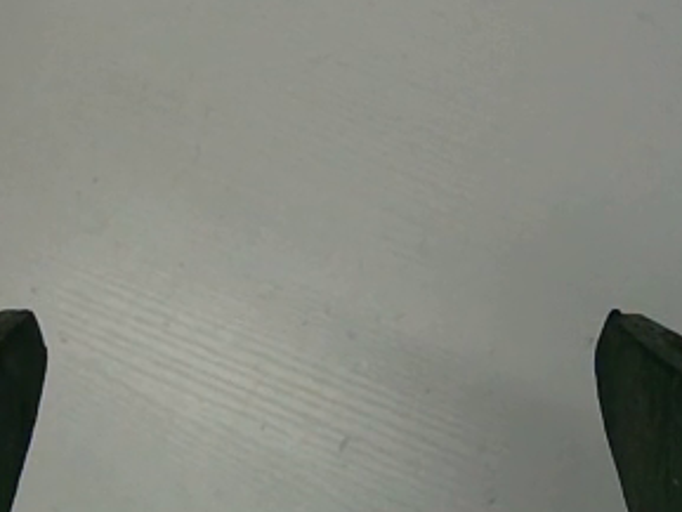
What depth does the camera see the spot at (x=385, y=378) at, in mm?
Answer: 337
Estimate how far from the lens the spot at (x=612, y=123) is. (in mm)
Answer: 367
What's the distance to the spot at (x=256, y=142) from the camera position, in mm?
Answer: 367
